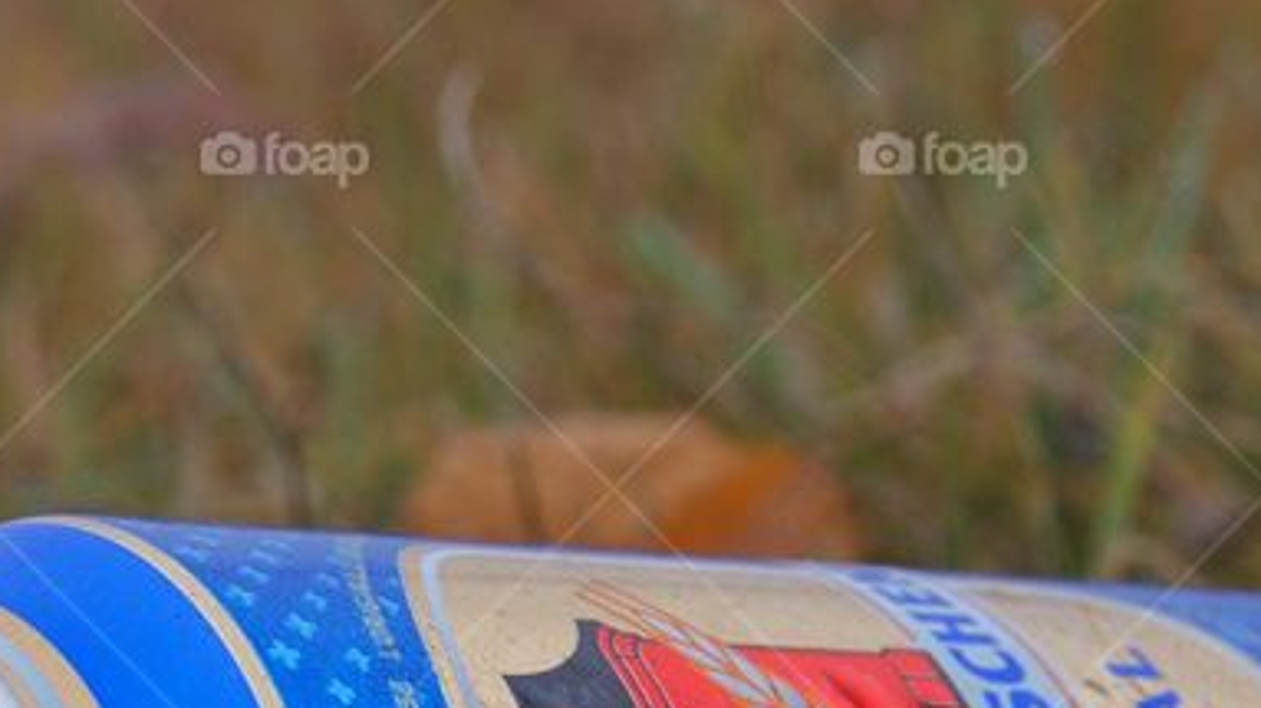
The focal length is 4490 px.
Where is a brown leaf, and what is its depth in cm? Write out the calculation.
Location: (630, 489)
Edge pixels: (419, 475), (844, 502)
Size in the image = sqrt((844 - 419)^2 + (502 - 475)^2) = 426 px
Real size ≈ 4.1 cm
Depth = focal length * real size / size in the image = 4490 * 4.1 / 426 = 43.2 cm
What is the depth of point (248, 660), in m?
0.288
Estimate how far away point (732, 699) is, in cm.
30.3
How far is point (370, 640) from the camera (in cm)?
29.5
